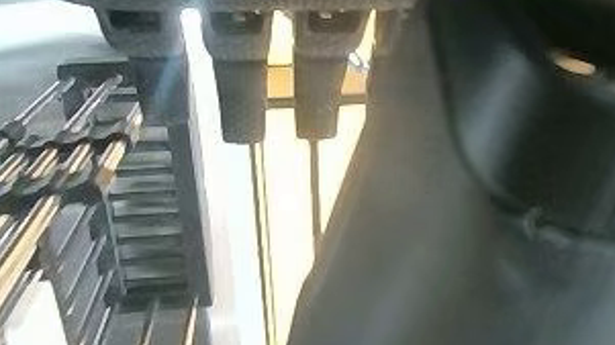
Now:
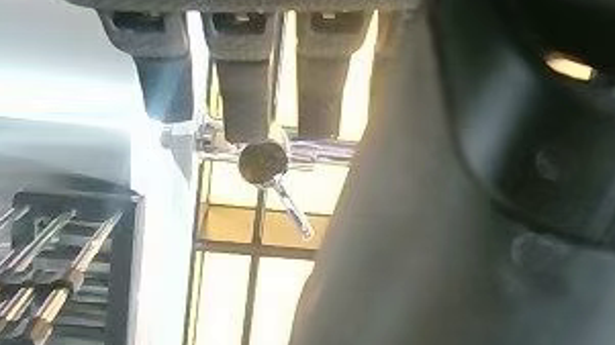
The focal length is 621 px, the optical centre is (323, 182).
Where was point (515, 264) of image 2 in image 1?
on the gripper
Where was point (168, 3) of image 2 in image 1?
on the gripper
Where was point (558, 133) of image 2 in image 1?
on the gripper
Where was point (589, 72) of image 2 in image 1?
on the gripper
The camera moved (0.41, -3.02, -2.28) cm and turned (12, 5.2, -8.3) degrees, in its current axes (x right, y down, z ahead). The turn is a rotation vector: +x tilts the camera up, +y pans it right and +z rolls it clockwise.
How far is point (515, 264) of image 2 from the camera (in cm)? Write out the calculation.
Match in image 1: it moves with the camera, so can't triangulate
Estimated depth ~ 5.7 cm
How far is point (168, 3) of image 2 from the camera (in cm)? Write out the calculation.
Match in image 1: it moves with the camera, so can't triangulate
Estimated depth ~ 8.3 cm
